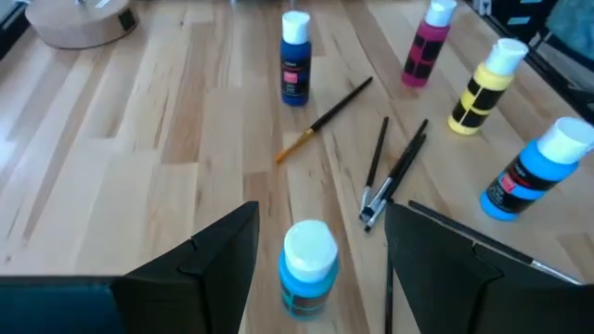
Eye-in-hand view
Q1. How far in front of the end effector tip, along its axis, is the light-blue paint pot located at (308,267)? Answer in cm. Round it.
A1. 2 cm.

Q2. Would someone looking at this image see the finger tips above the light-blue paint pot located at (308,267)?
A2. Yes.

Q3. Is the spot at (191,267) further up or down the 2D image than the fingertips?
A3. Down.

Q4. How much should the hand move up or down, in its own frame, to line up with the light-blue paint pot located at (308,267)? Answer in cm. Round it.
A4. 4 cm down.

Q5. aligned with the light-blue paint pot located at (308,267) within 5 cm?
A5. Yes.

